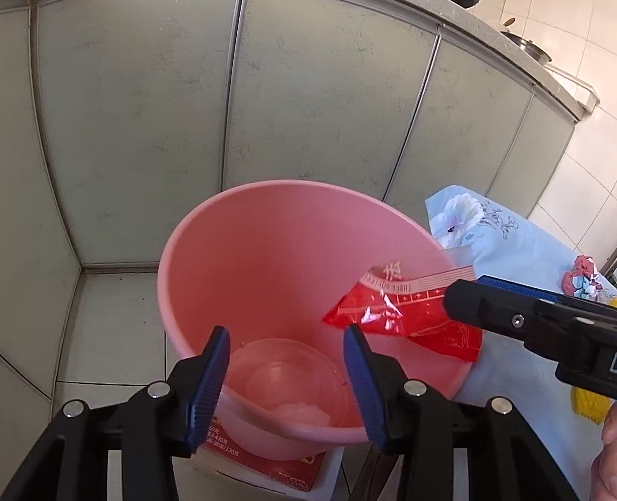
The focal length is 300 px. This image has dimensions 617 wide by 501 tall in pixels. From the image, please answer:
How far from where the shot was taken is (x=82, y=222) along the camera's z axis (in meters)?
0.541

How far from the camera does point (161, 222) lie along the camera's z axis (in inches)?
24.22

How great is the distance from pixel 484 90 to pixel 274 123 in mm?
527

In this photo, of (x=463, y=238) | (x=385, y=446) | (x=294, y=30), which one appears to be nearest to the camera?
(x=385, y=446)

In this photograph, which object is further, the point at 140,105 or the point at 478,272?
the point at 140,105

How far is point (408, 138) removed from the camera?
63.2cm

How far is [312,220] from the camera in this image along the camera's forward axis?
290 millimetres

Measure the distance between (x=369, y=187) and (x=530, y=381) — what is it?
59.2 cm

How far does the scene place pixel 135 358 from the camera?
549 millimetres

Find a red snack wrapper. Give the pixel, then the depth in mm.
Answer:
[403,316], 161 mm

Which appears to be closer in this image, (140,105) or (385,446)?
(385,446)

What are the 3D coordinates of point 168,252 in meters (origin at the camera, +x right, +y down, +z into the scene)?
(-0.088, 0.001, 0.174)

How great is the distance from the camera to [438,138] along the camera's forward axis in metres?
0.649

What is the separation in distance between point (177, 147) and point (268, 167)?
189mm

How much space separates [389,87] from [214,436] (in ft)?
2.163

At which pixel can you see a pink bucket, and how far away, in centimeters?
(194, 238), 20.4 centimeters

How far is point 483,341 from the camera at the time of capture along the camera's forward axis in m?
0.182

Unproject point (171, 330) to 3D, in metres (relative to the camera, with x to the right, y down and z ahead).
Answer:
(-0.068, 0.040, 0.136)

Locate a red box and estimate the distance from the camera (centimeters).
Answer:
(281, 468), 28.0 centimeters

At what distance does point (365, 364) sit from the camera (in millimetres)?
93

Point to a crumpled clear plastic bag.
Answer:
(296, 407)
